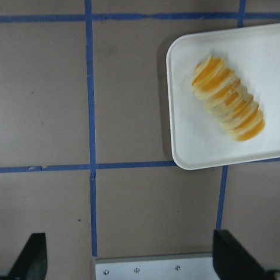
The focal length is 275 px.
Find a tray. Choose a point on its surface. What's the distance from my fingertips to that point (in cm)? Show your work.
Where the fingertips would meet: pixel (127, 237), depth ≈ 16.0 cm
Tray: pixel (272, 62), depth ≈ 44.8 cm
Forward = object depth - fingertip depth = 44.8 - 16.0 = 28.8 cm
Right of the fingertips ≈ 25.7 cm
Down from the fingertips ≈ -18.2 cm
Straight-line distance = √(forward² + right² + down²) = √(28.8² + 25.7² + (-18.2)²) = 42.7 cm
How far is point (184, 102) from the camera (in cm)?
45.8
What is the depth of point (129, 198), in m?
0.50
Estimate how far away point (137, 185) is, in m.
0.49
